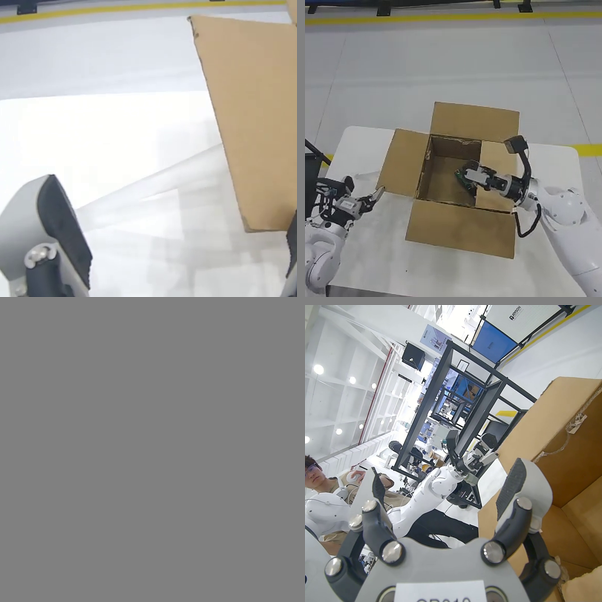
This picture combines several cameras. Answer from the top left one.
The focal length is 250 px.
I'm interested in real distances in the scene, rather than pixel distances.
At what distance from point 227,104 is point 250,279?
196mm

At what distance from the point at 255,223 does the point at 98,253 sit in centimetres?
20.5

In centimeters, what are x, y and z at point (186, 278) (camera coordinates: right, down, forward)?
(4.1, 14.0, 25.1)

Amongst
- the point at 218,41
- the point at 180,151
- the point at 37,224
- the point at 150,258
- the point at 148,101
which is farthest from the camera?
the point at 148,101

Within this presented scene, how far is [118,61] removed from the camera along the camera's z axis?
1595mm

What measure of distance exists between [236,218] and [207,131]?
0.494ft

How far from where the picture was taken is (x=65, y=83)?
146.4cm

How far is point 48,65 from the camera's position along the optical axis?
1583 mm

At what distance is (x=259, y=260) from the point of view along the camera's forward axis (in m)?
0.26

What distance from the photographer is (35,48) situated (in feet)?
5.58

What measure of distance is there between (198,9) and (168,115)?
1.91m

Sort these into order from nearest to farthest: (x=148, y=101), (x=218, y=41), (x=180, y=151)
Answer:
(x=218, y=41), (x=180, y=151), (x=148, y=101)

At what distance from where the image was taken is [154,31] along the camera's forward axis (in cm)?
180.9

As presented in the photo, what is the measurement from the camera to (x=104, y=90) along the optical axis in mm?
1419

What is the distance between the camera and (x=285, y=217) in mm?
122

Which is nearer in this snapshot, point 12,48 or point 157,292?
point 157,292

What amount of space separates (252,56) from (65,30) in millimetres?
1883

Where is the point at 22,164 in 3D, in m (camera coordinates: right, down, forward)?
(-0.171, 0.023, 0.354)

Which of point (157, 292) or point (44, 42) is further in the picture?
point (44, 42)

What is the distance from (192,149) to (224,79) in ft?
0.59

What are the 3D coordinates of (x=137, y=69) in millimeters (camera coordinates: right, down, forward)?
(-58, -459, 1540)

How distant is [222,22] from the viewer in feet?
0.82

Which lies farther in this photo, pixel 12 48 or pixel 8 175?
pixel 12 48
